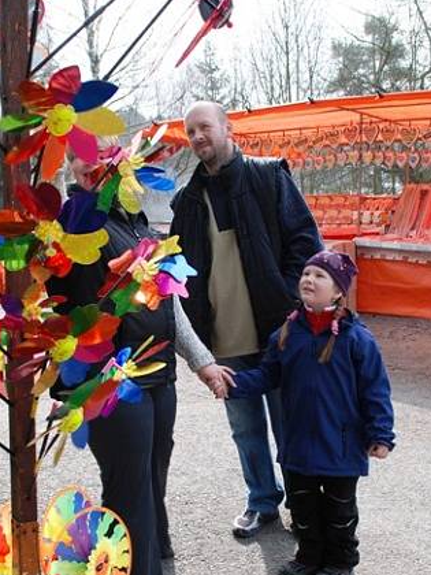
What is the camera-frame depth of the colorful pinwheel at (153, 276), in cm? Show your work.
Edges: (108, 273), (196, 273)
Real span across the line of sight ≈ 17.4 cm
Span in the image = 196 - 108 = 88 px
Focal length ≈ 780 px
Distance = focal length · real span / span in the image = 780 · 17.4 / 88 = 154.2 cm
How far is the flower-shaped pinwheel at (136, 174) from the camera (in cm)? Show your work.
Edges: (98, 138), (142, 211)
Real span across the line of sight ≈ 15.7 cm
Span in the image = √((142 - 98)² + (211 - 138)²) = 85 px
Distance = focal length · real span / span in the image = 780 · 15.7 / 85 = 144.1 cm
